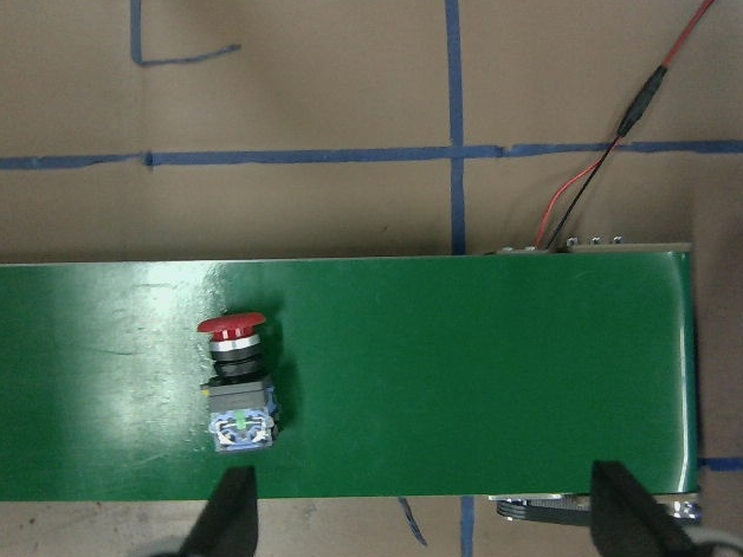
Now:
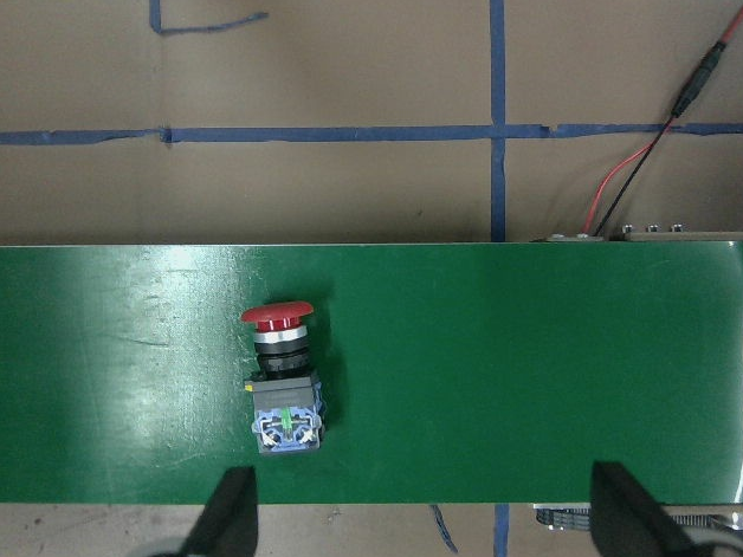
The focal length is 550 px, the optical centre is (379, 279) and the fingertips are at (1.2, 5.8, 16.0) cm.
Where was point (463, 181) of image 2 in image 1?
[425, 199]
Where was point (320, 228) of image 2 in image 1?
[289, 244]
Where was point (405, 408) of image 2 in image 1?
[355, 409]
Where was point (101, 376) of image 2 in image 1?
[72, 383]
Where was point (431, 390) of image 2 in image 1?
[378, 392]
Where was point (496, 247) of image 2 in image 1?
[437, 260]
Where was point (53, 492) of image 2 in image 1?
[31, 491]
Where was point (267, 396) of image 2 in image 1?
[223, 400]
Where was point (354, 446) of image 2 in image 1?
[306, 444]
